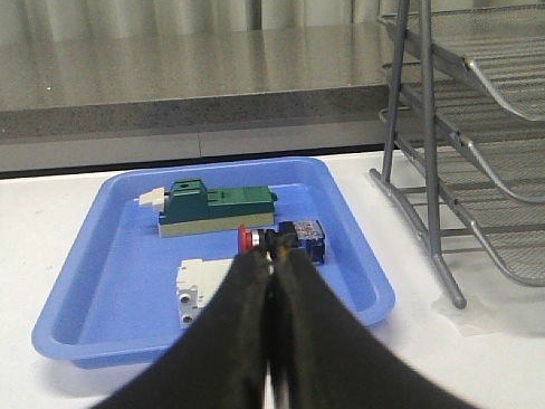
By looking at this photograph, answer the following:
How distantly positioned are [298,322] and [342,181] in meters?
0.59

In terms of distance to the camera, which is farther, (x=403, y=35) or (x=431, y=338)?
(x=403, y=35)

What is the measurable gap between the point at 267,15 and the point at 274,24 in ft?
0.09

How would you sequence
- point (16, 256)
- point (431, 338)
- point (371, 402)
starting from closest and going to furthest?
1. point (371, 402)
2. point (431, 338)
3. point (16, 256)

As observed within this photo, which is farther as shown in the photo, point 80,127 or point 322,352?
point 80,127

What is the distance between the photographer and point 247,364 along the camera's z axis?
0.262 feet

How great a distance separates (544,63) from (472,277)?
0.699 ft

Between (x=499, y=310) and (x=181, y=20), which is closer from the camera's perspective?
(x=499, y=310)

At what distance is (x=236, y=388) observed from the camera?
0.07 m

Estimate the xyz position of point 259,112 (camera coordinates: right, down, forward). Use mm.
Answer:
(-17, -122, 718)

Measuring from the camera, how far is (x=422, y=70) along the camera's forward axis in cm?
44.7

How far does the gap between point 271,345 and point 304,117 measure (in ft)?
2.09

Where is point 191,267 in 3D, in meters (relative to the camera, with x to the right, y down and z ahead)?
(-0.064, 0.050, 0.438)

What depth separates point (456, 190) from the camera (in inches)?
23.83

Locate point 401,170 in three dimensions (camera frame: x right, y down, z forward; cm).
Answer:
(15.7, -4.2, 66.7)

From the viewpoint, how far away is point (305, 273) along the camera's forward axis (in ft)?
0.36

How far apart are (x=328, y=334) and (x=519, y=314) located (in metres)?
0.39

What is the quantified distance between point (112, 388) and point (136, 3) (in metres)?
0.99

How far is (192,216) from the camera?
554 millimetres

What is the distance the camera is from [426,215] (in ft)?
1.84

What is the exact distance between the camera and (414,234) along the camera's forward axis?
0.55m

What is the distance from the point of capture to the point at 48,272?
1.702 feet

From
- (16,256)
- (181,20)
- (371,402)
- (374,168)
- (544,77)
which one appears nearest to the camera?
(371,402)
